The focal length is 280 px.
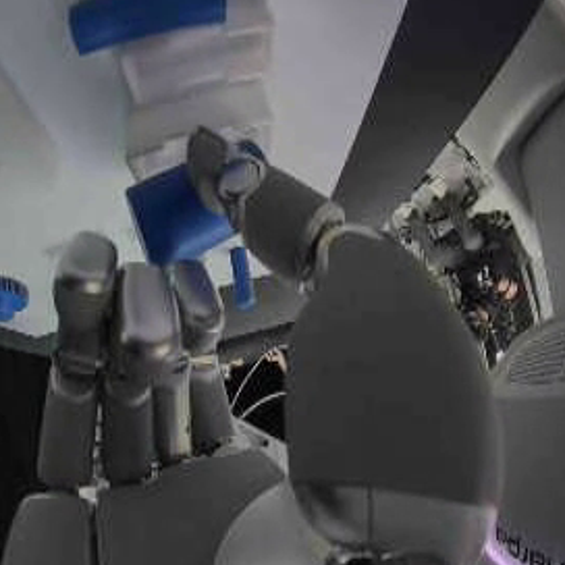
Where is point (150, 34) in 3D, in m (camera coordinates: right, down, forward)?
(-0.038, -0.062, 0.067)

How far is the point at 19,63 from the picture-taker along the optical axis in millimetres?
59

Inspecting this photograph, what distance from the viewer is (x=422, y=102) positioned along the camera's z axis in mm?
163

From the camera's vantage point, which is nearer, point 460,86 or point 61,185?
point 61,185

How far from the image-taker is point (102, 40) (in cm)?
6.1

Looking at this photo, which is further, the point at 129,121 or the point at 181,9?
the point at 129,121

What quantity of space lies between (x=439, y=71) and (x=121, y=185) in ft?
0.647

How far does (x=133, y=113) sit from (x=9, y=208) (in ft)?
0.311

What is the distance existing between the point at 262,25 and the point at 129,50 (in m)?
0.050

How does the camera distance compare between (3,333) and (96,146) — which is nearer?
(96,146)

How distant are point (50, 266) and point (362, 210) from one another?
29.0 cm

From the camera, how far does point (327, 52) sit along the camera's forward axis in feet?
0.367

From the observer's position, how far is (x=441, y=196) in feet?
6.358

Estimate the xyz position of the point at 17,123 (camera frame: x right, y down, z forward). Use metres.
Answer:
(-0.109, -0.056, 0.075)

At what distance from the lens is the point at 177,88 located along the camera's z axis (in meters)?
0.099

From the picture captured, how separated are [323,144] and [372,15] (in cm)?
7.3

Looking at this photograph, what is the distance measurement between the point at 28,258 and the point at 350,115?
23.7 cm

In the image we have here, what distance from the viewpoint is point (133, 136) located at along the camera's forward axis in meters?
0.113

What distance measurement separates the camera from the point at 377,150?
0.645 feet

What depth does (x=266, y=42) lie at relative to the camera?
95 millimetres

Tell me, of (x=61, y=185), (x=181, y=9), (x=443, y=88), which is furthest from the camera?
(x=443, y=88)

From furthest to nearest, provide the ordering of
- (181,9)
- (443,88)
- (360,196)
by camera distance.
(360,196) → (443,88) → (181,9)

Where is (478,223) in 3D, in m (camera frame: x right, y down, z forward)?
(1.487, -0.353, 1.833)
